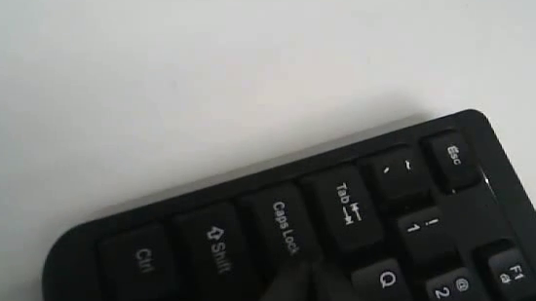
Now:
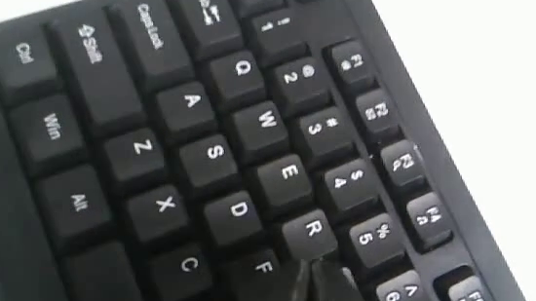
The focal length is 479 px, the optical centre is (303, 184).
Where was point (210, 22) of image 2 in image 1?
[350, 222]
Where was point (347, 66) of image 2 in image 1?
[506, 280]
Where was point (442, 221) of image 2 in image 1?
out of view
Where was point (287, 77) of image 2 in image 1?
[436, 294]
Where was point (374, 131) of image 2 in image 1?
out of view
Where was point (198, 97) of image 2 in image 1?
out of view
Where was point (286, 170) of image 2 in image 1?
out of view
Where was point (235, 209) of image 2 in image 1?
out of view
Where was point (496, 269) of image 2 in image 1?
out of view
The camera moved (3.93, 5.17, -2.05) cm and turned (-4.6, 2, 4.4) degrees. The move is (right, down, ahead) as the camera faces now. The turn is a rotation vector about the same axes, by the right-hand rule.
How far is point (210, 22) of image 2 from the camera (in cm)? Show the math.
In image 1: (350, 222)
Lens distortion: small
Without the rotation = (350, 222) rotated by (4.6, -2, -4.4) degrees = (334, 180)
Shift in y = 180 - 22 = 158 px
Pixels from centre = 180 - 184 = -4 px
Depth = (focal length · move down - pixels from centre · move ahead) / shift = (479 · 5.17 - (-4) · (-2.05)) / 158 = (2476.43 - 8.2) / 158 = 2468.23 / 158 = 15.6 cm
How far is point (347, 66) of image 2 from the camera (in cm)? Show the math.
In image 1: (506, 280)
Lens distortion: small
Without the rotation = (506, 280) rotated by (4.6, -2, -4.4) degrees = (490, 225)
Shift in y = 225 - 66 = 159 px
Pixels from centre = 225 - 184 = 41 px
Depth = (focal length · move down - pixels from centre · move ahead) / shift = (479 · 5.17 - 41 · (-2.05)) / 159 = (2476.43 - (-84.05)) / 159 = 2560.48 / 159 = 16.1 cm
